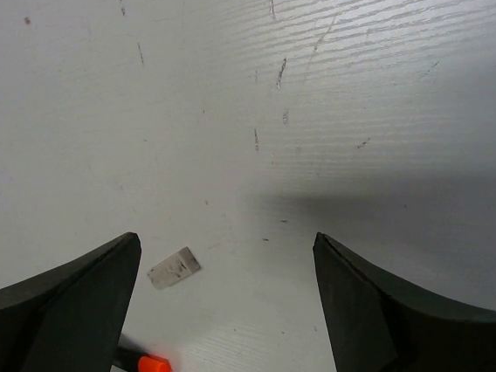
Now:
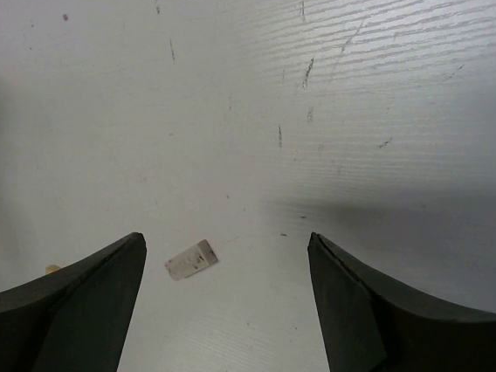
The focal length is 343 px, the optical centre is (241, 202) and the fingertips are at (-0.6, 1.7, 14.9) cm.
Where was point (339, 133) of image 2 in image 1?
[316, 134]
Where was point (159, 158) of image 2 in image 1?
[134, 165]
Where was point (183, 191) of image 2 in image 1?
[161, 198]
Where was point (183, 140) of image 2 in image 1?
[158, 145]
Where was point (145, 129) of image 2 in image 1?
[117, 136]
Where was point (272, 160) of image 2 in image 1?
[249, 164]
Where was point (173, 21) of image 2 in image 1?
[139, 22]
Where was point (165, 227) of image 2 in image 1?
[145, 235]
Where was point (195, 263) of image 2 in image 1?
[177, 271]
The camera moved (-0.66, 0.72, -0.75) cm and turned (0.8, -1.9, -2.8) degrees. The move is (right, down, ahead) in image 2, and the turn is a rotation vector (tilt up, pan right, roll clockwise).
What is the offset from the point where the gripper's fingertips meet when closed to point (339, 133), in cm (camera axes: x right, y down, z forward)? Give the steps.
In image 1: (316, 134)
Lens distortion: small
With the camera's turn undone = (316, 134) rotated by (-0.8, 1.9, 2.8) degrees = (331, 142)
Disparity in y = 142 − 133 = 9 px, too small to triangulate
Depth ≈ 19.9 cm
Right of the camera = (x − centre x) × depth ÷ focal length = (339 − 241) × 19.9 ÷ 343 = 5.7 cm
Down from the camera = (y − centre y) × depth ÷ focal length = (133 − 202) × 19.9 ÷ 343 = -4.0 cm
From the fingertips = (right, down, depth) − fingertips = (5.7, -4.0, 19.9) − (-0.6, 1.7, 14.9) = (6.3, -5.7, 5.0) cm
Between the fingers? no
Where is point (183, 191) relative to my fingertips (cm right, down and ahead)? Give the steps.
In image 1: (161, 198)
Lens distortion: small
With the camera's turn undone = (161, 198) rotated by (-0.8, 1.9, 2.8) degrees = (173, 199)
Disparity in x = 173 − 183 = -10 px
Pixels from centre = 173 − 241 = -68 px
Depth = (focal length × move right − pixels from centre × move ahead) ÷ disparity = (343 × (-0.66) − (-68) × (-0.75)) ÷ (-10) = (-226.38 − 51) ÷ (-10) = -277.38 ÷ (-10) = 27.7 cm
Right of the camera = (x − centre x) × depth ÷ focal length = (183 − 241) × 27.7 ÷ 343 = -4.7 cm
Down from the camera = (y − centre y) × depth ÷ focal length = (191 − 202) × 27.7 ÷ 343 = -0.9 cm
From the fingertips = (right, down, depth) − fingertips = (-4.7, -0.9, 27.7) − (-0.6, 1.7, 14.9) = (-4.1, -2.6, 12.8) cm
Between the fingers? no
